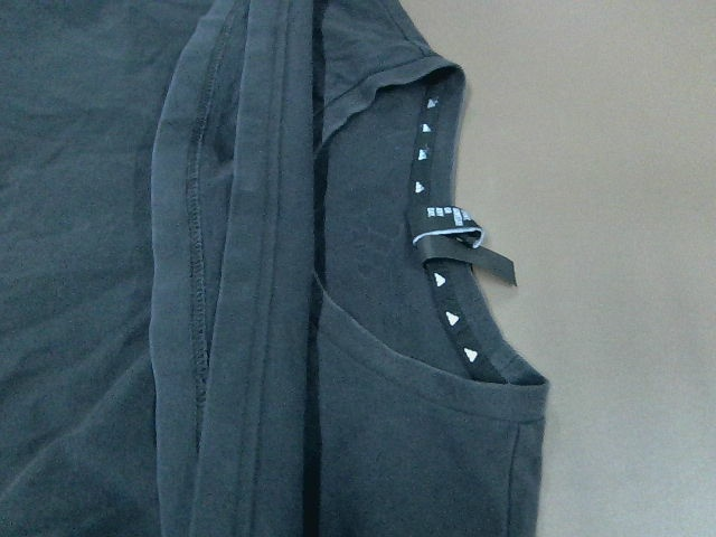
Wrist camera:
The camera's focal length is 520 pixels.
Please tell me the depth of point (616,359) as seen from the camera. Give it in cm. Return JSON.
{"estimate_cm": 25.1}
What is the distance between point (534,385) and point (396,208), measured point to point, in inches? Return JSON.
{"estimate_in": 4.3}
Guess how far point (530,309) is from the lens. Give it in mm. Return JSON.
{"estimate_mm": 258}
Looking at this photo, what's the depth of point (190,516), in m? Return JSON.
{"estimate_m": 0.195}
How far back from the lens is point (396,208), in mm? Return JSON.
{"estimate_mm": 270}
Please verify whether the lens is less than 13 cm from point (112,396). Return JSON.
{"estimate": false}
